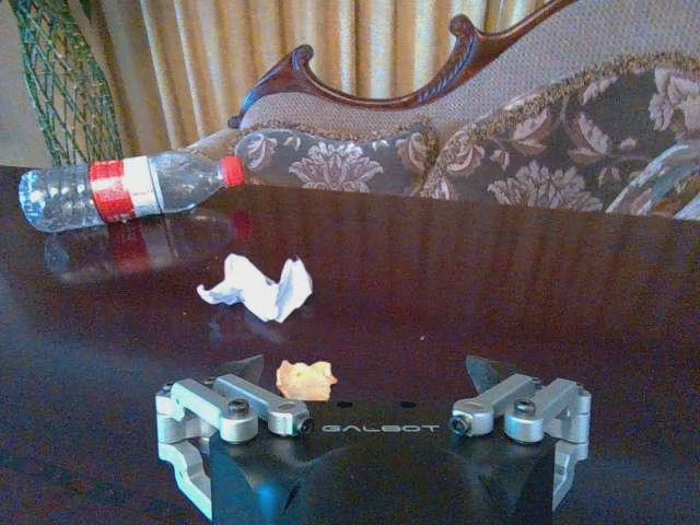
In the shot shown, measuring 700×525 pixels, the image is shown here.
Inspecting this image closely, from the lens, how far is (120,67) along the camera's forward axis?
2.360m

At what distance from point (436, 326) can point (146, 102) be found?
2.644 metres

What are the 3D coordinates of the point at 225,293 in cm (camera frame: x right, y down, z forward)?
(-8.4, 2.0, 30.0)

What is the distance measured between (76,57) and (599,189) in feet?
6.625

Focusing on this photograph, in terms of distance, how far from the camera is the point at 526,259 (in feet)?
1.147

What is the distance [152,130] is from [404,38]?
5.033 feet

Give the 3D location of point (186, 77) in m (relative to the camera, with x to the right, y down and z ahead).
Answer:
(-0.853, -1.010, 2.278)

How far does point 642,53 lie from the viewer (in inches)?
44.01

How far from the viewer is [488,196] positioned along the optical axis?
1.267 metres

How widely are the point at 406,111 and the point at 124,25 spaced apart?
1.712 meters

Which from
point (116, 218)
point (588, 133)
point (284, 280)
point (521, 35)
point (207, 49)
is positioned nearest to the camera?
point (284, 280)

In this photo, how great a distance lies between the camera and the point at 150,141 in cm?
255.0

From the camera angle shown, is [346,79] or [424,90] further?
[346,79]

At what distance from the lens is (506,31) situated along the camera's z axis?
4.577ft

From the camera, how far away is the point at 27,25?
1.636 meters

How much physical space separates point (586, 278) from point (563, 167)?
3.367ft

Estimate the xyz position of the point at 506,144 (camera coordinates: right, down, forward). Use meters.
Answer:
(0.474, -0.354, 1.251)

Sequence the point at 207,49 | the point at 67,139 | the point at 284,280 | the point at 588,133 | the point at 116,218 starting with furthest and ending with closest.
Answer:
the point at 207,49 > the point at 67,139 > the point at 588,133 > the point at 116,218 > the point at 284,280

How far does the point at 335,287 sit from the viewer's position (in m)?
0.326

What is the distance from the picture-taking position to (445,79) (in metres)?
1.483

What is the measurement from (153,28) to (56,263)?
2318mm

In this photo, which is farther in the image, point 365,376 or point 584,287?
point 584,287

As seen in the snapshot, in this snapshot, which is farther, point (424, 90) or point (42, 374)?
point (424, 90)
